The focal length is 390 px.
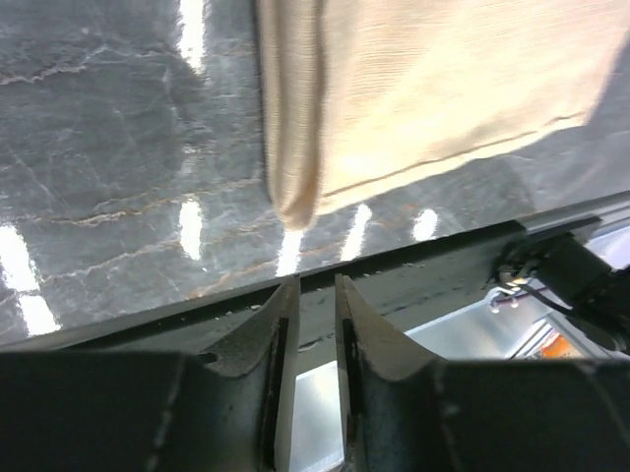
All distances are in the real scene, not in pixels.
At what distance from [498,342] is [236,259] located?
0.635 meters

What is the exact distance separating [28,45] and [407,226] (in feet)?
0.738

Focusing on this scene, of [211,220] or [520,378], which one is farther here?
[211,220]

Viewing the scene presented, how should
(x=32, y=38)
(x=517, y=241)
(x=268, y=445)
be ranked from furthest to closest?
(x=517, y=241) → (x=32, y=38) → (x=268, y=445)

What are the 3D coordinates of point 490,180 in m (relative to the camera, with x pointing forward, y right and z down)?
(0.291, 0.129, -0.043)

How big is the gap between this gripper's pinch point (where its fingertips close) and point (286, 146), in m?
0.062

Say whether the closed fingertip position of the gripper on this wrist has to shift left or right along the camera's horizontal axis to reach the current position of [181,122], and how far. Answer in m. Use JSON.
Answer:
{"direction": "left", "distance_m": 0.050}

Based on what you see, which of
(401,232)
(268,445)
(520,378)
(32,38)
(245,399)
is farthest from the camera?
(401,232)

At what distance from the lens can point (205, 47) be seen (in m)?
0.130

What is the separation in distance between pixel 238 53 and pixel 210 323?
0.517 ft

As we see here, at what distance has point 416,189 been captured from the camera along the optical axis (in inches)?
9.82

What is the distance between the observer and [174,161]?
0.498ft

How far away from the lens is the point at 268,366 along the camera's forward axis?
0.271ft

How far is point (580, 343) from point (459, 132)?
2.258 ft

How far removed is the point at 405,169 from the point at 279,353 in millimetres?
149

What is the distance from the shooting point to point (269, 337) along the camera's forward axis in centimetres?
8.9

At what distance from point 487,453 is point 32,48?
0.461 ft

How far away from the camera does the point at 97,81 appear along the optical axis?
0.120m

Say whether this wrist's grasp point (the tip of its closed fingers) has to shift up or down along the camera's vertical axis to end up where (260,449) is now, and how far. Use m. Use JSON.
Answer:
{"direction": "down", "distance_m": 0.023}

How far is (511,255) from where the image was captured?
1.317 feet

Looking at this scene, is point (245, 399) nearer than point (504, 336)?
Yes

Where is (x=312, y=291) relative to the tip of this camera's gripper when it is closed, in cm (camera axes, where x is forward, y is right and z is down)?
(12.0, -0.4, 1.9)

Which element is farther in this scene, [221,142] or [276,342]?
[221,142]

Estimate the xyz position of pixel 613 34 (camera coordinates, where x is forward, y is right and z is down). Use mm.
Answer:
(238, 183, -127)

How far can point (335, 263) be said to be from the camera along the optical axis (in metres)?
0.259

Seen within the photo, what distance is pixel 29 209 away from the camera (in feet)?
0.446

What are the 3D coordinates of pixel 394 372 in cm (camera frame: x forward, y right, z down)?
(6.6, 1.3, 2.3)
